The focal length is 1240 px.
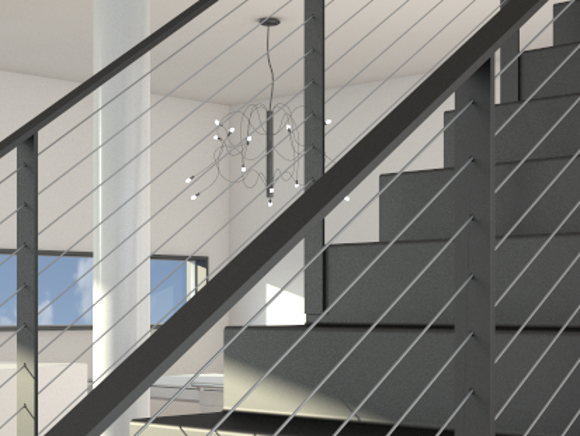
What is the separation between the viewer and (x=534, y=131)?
2848 mm

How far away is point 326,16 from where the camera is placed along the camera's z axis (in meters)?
5.10

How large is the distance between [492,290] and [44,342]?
4.99 metres

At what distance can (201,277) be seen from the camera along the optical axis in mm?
7091

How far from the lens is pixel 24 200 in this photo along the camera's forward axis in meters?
2.05

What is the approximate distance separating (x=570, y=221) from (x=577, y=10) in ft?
3.37

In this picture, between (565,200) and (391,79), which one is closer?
(565,200)

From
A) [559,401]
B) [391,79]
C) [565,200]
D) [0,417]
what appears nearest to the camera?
[559,401]

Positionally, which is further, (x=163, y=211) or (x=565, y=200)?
(x=163, y=211)

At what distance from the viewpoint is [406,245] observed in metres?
2.45

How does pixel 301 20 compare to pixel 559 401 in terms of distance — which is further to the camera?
pixel 301 20

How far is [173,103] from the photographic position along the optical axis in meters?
6.96

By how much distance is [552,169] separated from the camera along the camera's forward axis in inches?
99.7

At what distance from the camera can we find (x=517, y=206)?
2579 mm

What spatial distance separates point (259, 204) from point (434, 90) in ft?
18.7

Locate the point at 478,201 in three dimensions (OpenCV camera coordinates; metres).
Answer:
(0.21, -0.02, 1.47)

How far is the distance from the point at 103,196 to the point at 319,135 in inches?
30.6

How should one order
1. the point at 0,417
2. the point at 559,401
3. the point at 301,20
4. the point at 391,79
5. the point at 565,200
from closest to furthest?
the point at 559,401
the point at 565,200
the point at 0,417
the point at 301,20
the point at 391,79

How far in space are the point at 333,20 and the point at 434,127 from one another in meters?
1.32

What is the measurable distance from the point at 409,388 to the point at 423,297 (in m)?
0.32

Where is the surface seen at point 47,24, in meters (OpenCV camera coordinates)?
(-1.00, -0.80, 5.13)

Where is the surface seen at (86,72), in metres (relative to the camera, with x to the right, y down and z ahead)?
(-1.01, -0.72, 6.19)

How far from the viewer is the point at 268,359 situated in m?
2.34
